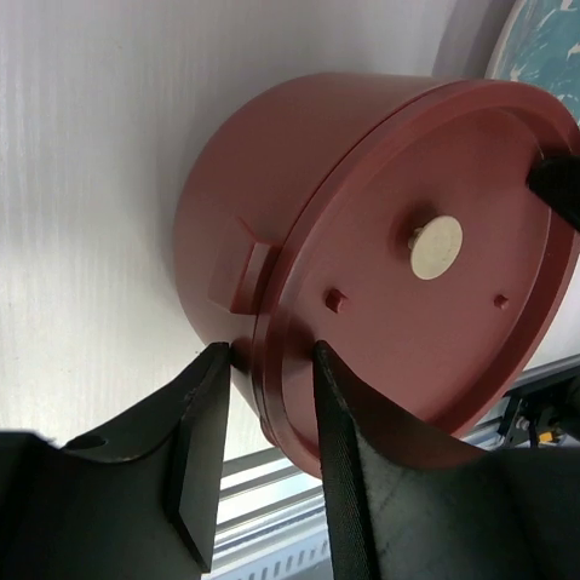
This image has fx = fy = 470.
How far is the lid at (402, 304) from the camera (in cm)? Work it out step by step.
Physical span: about 13.4 cm
Endpoints: (296, 463), (543, 93)
Span in pixels = sqrt((543 - 296)^2 + (463 - 93)^2) = 445 px
Distance from the camera = focal length * physical span / span in pixels = 470 * 13.4 / 445 = 14.2 cm
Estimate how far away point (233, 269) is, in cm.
12.1
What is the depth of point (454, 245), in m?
0.145
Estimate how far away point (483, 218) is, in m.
0.160
